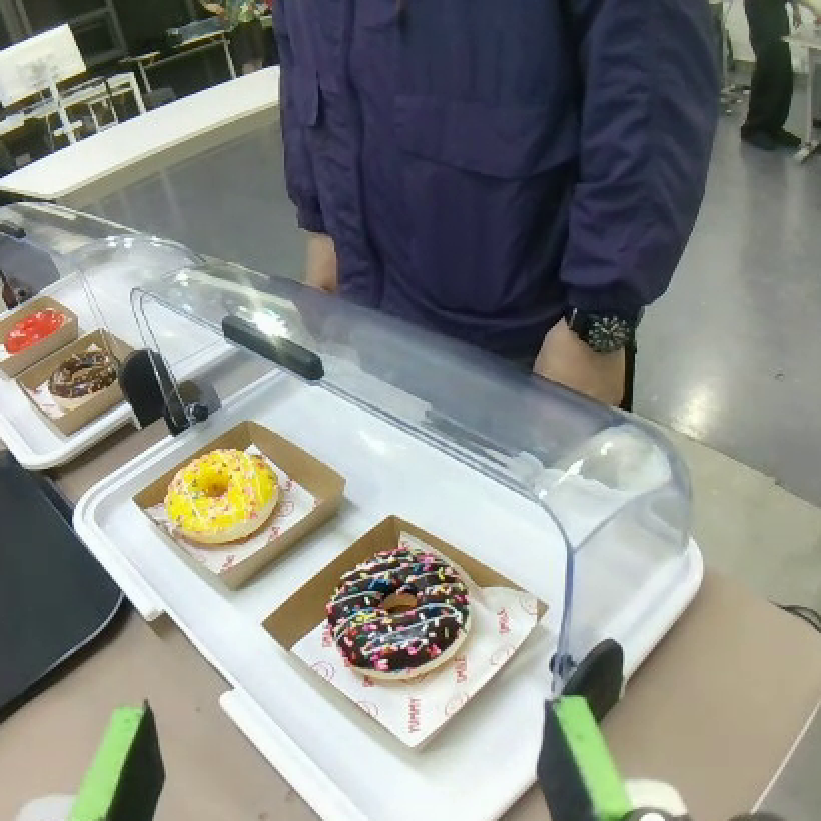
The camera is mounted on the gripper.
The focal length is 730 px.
- Which 3D move takes the white display tray at x=407, y=809 to the yellow donut at x=221, y=499, stated as camera left/right, up/down and forward/back distances? (in meters) Positive means right and down and forward. Return JSON.
- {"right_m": -0.125, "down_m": -0.178, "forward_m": 0.174}
- Looking at the gripper camera image, is the yellow donut narrower than 0.04 m? Return JSON.
- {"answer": false}
- left or right: which way does the white display tray at x=407, y=809 go to reach the small brown cardboard holder at x=233, y=563? Return JSON.
- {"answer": "left"}
- Up or down: where is the small brown cardboard holder at x=233, y=563 in the image relative to the white display tray at x=407, y=809? Return JSON.
- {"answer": "up"}
